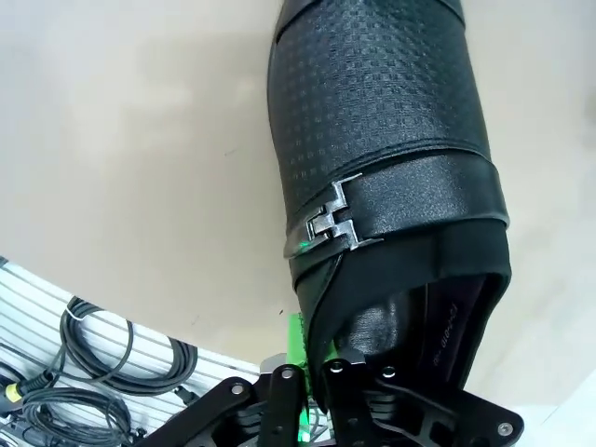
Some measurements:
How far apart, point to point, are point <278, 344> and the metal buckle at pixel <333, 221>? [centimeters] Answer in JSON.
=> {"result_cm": 15}
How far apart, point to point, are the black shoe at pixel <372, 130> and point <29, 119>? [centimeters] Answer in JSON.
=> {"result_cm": 18}
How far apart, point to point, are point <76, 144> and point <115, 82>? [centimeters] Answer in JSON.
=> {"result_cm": 4}
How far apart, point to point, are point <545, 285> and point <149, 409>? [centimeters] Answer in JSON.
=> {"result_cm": 56}
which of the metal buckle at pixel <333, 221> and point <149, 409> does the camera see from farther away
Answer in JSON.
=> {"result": "point <149, 409>"}
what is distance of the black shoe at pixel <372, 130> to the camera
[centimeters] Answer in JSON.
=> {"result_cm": 10}
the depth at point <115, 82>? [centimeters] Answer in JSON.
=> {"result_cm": 14}
